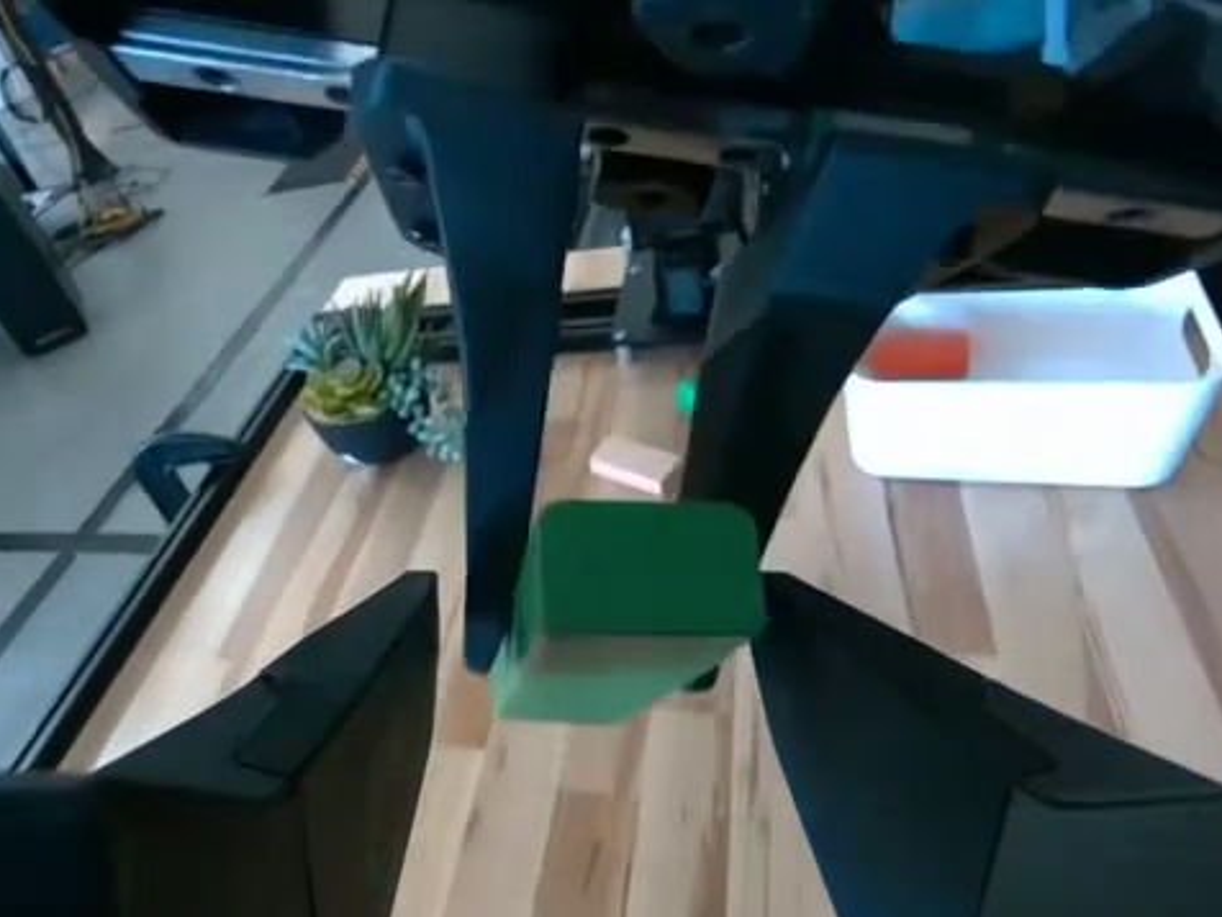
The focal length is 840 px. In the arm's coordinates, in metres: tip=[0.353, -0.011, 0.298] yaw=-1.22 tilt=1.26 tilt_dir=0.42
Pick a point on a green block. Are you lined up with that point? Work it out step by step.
Green block: at (635, 604)
Where the gripper would land if it went straight down: below the image
Offset right in the image ≈ 0.004 m
Offset up in the image ≈ -0.014 m, ignoring height (the point only appears above the landing spot because of the viewpoint)
Image right, in the arm's axes = (cos(yaw), sin(yaw)) = (cos(-1.22), sin(-1.22)) = (0.344, -0.939)
Image up, in the arm's axes = (-sin(yaw), cos(yaw)) = (0.939, 0.344)
Move = offset right × image right + offset up × image up = 0.004 × (0.344, -0.939) + (-0.014) × (0.939, 0.344) = (-0.012, -0.009) m
Target = tip + move = (0.353, -0.011) + (-0.012, -0.009) = (0.341, -0.020) m
Length of the move = √((-0.012)² + (-0.009)²) = 0.015 m
Lined up (within 0.02 m)? 0.015 < 0.02, so yes
